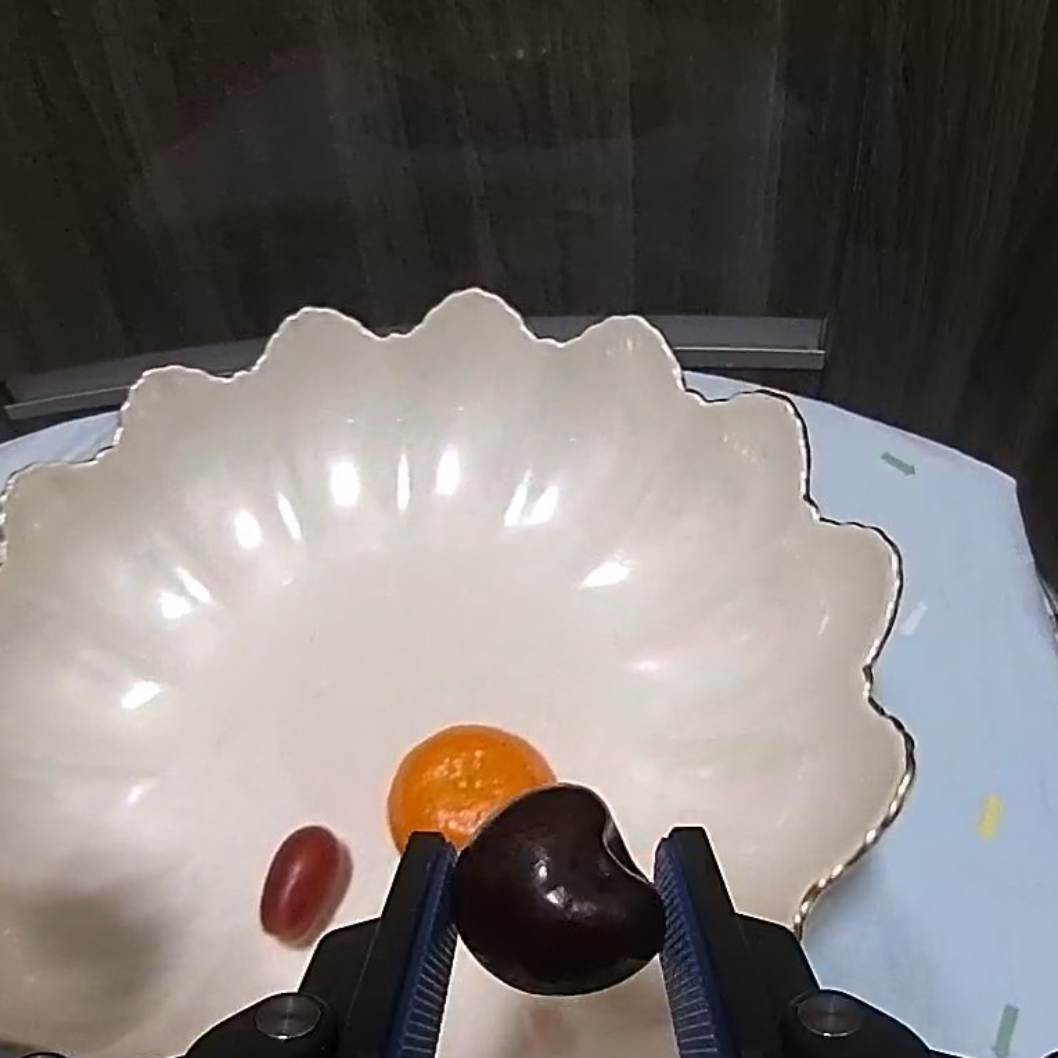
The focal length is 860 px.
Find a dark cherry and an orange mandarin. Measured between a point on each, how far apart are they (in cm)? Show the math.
Dark cherry: at (560, 909), depth ≈ 10.6 cm
Orange mandarin: at (465, 781), depth ≈ 20.8 cm
Offset across the image ≈ 2.2 cm
Depth offset = 20.8 − 10.6 = 10.2 cm
Straight-line distance = √(offset across the image² + depth offset²) = √(2.2² + 10.2²) = 10.4 cm
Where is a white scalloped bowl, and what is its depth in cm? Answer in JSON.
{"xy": [402, 538], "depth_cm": 30.4}
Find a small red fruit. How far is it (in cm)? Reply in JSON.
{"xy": [301, 882], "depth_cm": 21.3}
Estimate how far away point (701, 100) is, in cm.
37.2
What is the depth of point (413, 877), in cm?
10.6
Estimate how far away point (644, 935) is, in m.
0.106
